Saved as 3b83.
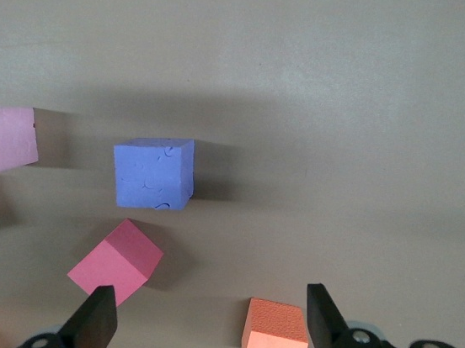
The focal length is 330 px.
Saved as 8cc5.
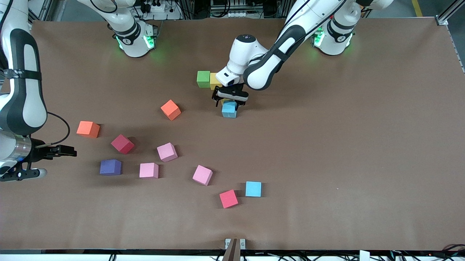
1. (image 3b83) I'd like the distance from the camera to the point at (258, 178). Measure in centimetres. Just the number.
35.1
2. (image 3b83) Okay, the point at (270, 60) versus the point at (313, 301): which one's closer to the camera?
point at (313, 301)
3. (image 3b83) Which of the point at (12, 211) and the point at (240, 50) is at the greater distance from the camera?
point at (12, 211)
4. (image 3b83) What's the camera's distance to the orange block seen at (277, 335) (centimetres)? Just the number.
32.9
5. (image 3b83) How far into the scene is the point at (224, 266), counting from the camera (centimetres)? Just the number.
37.8
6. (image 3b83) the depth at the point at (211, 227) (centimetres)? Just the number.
36.8
